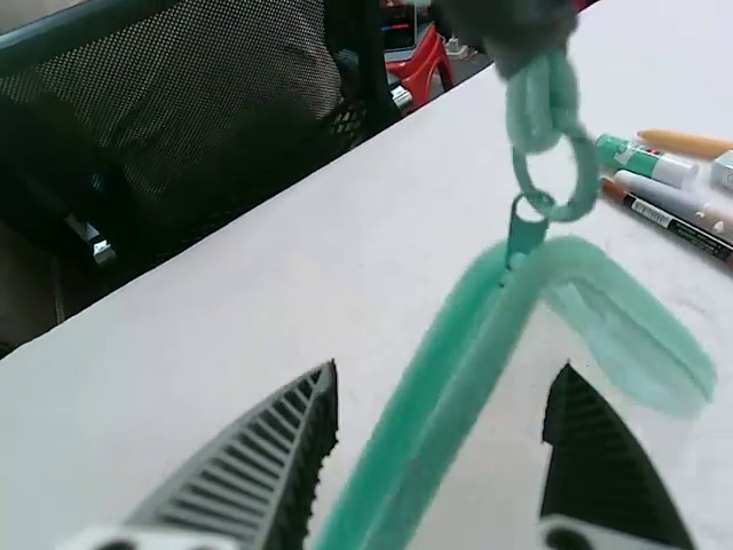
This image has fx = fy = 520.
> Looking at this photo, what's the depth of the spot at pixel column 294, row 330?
about 36.1 cm
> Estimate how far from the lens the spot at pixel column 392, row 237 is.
about 38.2 cm
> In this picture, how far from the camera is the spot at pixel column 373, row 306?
about 34.8 cm
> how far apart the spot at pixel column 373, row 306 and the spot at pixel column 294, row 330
about 5.9 cm
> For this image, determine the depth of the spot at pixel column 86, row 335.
about 44.4 cm
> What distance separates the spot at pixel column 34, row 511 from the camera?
about 34.8 cm
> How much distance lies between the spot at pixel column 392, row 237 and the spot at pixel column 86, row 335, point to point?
about 27.7 cm
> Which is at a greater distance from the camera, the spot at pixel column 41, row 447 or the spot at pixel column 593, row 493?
the spot at pixel column 41, row 447
